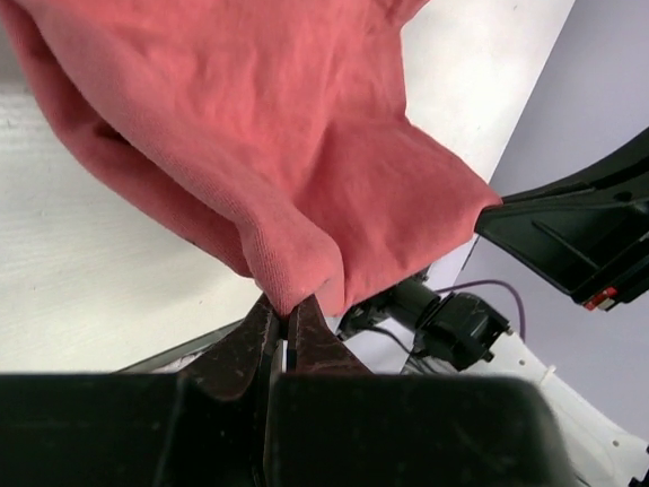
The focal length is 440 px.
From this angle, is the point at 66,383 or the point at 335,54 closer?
the point at 66,383

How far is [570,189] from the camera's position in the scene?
0.268 metres

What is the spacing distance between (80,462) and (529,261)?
290 millimetres

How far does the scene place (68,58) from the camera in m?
0.151

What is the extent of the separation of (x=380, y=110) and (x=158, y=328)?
0.218 m

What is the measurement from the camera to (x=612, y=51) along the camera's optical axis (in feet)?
2.108

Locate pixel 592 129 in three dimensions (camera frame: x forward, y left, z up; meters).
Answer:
(0.678, -0.401, 0.171)

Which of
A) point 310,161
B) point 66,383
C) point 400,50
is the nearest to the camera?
point 66,383

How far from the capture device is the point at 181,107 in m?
0.209

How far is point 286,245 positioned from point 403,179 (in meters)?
0.146

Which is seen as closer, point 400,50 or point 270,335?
point 270,335

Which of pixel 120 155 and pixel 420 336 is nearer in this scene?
pixel 120 155

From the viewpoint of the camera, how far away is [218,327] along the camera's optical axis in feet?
1.198

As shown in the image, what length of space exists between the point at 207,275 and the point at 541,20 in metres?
0.514

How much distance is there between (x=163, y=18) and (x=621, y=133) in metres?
0.686

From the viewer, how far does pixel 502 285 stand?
2.707ft

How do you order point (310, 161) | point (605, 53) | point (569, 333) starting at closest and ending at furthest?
point (310, 161) → point (605, 53) → point (569, 333)

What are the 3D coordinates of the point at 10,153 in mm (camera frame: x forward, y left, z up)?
(182, 134, 39)

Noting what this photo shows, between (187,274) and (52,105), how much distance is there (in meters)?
0.159

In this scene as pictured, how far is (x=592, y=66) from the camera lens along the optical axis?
0.660 meters

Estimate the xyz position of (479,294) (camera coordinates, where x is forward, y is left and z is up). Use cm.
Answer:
(85.8, -29.6, -9.7)

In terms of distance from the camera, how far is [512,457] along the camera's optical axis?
3.1 centimetres

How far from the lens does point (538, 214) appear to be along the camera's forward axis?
26.5 centimetres
